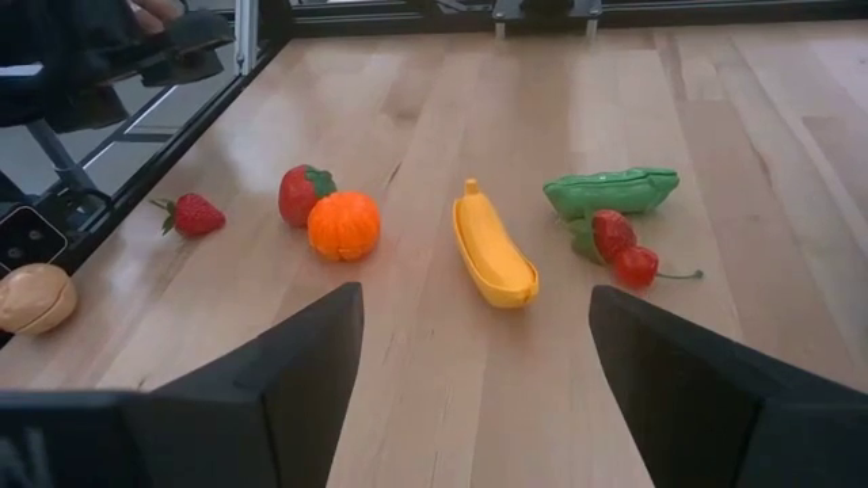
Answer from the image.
(1) Suppose the green pea pod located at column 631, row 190 moved straight down the image without any sideways drift. Would it end up in the left half of the frame?
Solution: No
(2) Which way should I slide the picture under the crop box to centre the green pea pod, left or right?
Solution: Left
(3) If I crop the image to keep only what lies right of the gripper, will the red fruit located at column 305, row 183 still be in the crop?
Solution: No
